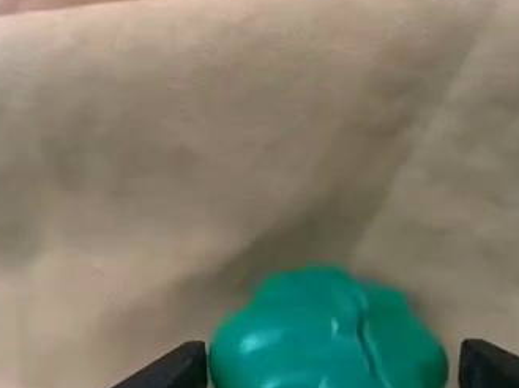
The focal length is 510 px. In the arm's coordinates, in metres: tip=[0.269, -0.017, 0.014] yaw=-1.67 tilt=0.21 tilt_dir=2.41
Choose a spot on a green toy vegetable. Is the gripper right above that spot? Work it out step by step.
Green toy vegetable: at (327, 382)
Where the gripper would land: (340, 360)
Offset right in the image ~ -0.002 m
Offset up in the image ~ 0.009 m, after correcting for the viewing angle (in raw pixels, the point is below the landing spot)
Image right, in the arm's axes = (cos(yaw), sin(yaw)) = (cos(-1.67), sin(-1.67)) = (-0.099, -0.995)
Image up, in the arm's axes = (-sin(yaw), cos(yaw)) = (0.995, -0.099)
Move = offset right * image right + offset up * image up = -0.002 * (-0.099, -0.995) + 0.009 * (0.995, -0.099) = (0.009, 0.001) m
Target = tip + move = (0.269, -0.017) + (0.009, 0.001) = (0.278, -0.016) m
Length of the move = sqrt(0.009**2 + 0.001**2) = 0.009 m
Lined up (within 0.02 m)? 0.009 < 0.02, so yes
